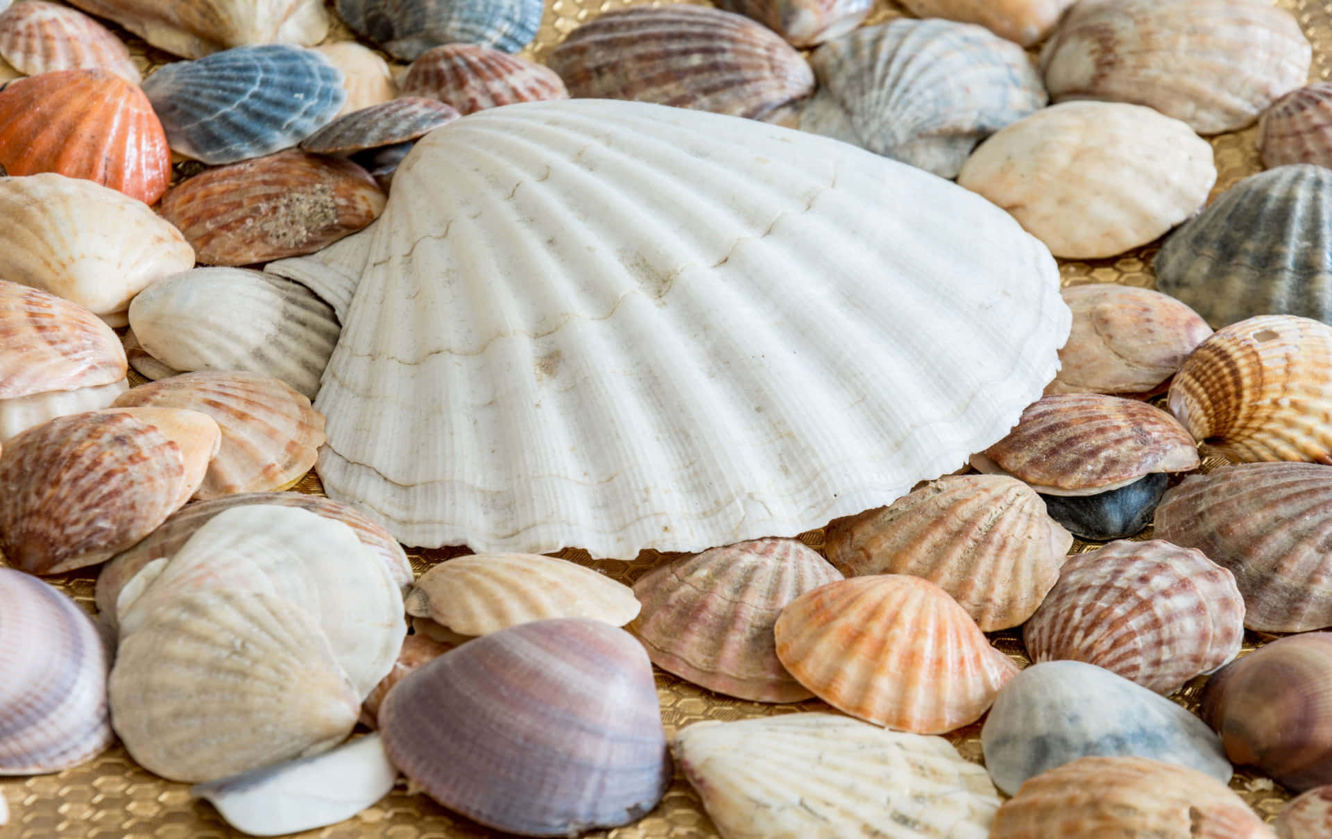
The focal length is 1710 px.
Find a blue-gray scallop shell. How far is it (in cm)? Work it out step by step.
Position in the image: (244, 100)
Edge pixels: (156, 111), (343, 89)
Apparent span = √((343 − 156)² + (111 − 89)²) = 188 px
Real span ≈ 3.3 cm
Distance = focal length × real span / apparent span = 1710 × 3.3 / 188 = 30.0 cm
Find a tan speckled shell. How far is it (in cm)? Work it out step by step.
Position in the image: (962, 545)
Edge pixels: (829, 529), (1063, 556)
Apparent span = √((1063 − 829)² + (556 − 529)²) = 236 px
Real span ≈ 3.4 cm
Distance = focal length × real span / apparent span = 1710 × 3.4 / 236 = 24.6 cm
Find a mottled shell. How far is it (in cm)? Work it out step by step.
Position in the image: (1094, 175)
Edge pixels: (958, 178), (1214, 178)
Apparent span = 1214 − 958 = 256 px
Real span ≈ 4.6 cm
Distance = focal length × real span / apparent span = 1710 × 4.6 / 256 = 30.7 cm
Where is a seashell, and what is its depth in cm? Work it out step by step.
Position in the image: (660, 286)
Edge pixels: (333, 360), (1065, 307)
Apparent span = √((1065 − 333)² + (360 − 307)²) = 734 px
Real span ≈ 11.2 cm
Distance = focal length × real span / apparent span = 1710 × 11.2 / 734 = 26.1 cm
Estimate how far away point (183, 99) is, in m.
0.300
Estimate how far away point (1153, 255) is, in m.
0.311
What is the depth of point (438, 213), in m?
0.272
